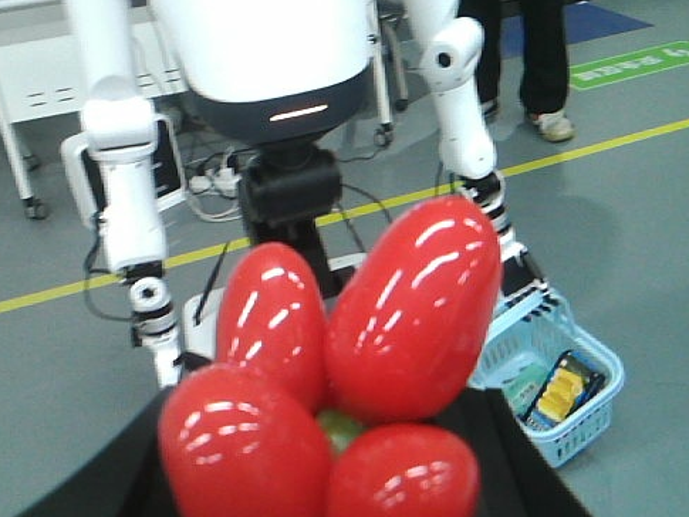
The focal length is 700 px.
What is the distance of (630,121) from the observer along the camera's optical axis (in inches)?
113.96

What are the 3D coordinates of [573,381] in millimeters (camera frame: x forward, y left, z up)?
(1392, -449, -242)

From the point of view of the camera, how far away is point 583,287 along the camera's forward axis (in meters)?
1.99

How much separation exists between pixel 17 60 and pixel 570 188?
78.82 inches

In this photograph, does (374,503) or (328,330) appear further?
(328,330)

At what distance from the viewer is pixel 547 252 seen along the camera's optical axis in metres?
2.16

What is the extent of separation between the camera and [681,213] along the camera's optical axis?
225.2 centimetres

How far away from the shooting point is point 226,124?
0.99 meters

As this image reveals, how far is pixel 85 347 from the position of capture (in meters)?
1.99

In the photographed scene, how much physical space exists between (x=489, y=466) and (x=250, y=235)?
4.217 feet

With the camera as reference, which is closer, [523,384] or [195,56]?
[195,56]

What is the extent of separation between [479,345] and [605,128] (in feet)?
9.84

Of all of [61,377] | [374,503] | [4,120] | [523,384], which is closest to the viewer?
[374,503]

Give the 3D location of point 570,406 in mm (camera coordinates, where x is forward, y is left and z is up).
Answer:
(1378, -439, -290)

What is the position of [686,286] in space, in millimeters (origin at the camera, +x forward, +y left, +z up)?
(1943, -935, -76)

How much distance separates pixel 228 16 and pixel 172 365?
606 mm

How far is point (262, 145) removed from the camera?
1045 millimetres

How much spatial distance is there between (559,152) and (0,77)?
2083 millimetres

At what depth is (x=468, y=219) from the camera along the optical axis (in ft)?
0.37

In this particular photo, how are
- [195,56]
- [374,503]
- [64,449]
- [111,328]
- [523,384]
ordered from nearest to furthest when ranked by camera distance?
[374,503]
[195,56]
[523,384]
[64,449]
[111,328]

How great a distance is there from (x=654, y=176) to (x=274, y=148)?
1839 millimetres

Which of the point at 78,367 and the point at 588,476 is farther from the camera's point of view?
the point at 78,367

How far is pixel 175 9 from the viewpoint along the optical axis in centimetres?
93.7
